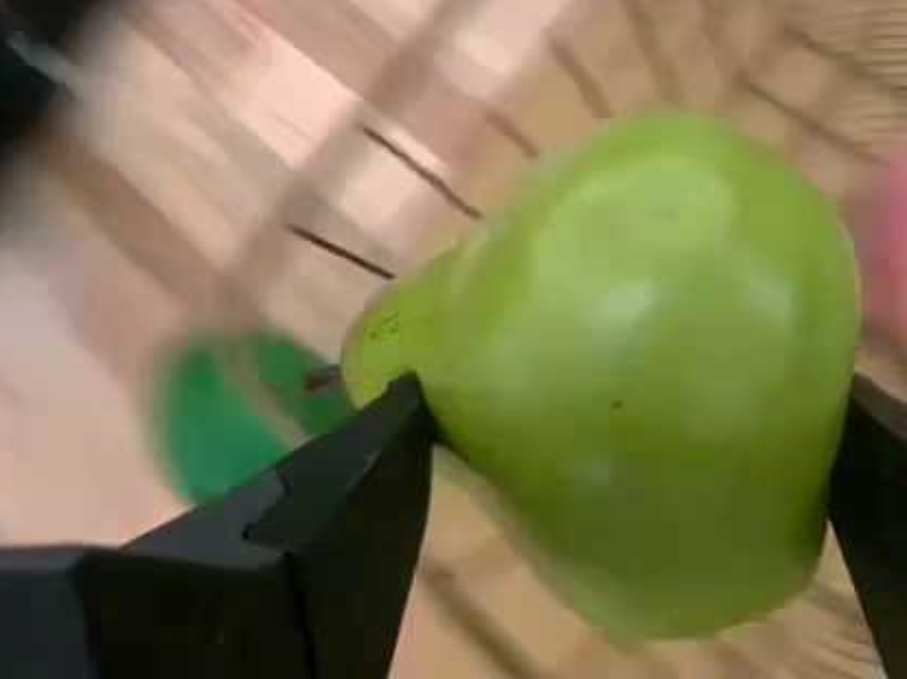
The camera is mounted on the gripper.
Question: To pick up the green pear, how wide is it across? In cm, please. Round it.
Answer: 6

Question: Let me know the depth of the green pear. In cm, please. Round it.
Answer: 8

